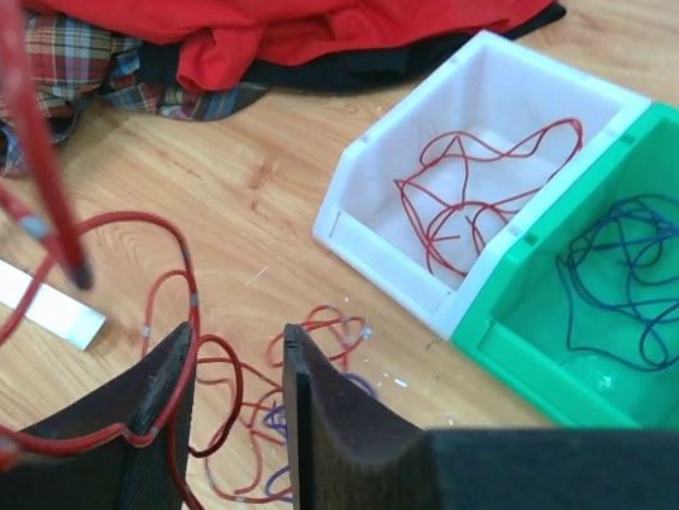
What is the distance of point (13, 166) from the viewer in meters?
0.468

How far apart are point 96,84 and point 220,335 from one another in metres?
0.274

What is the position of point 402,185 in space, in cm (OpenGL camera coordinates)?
(4.6, 5.3, -42.6)

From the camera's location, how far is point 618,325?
36.0 centimetres

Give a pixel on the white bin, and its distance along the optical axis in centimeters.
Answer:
(382, 256), 35.9 centimeters

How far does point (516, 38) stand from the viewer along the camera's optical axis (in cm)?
50.5

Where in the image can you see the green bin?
(555,386)

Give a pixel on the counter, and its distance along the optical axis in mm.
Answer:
[263, 157], 471 mm

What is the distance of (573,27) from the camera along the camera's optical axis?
0.504 m

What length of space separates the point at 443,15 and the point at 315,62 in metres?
0.115

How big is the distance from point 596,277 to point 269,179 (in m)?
0.251

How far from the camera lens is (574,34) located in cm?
49.9

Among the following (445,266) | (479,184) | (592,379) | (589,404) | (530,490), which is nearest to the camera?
(530,490)

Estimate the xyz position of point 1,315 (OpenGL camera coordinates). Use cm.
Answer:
(-28.1, -5.0, -41.6)

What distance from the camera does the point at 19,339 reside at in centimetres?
40.3

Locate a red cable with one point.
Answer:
[23,111]

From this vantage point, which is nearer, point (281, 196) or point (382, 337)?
point (382, 337)

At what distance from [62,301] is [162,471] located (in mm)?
354

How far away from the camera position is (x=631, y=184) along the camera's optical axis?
1.263ft

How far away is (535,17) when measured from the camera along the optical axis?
0.507m

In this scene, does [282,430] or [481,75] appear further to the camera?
[481,75]
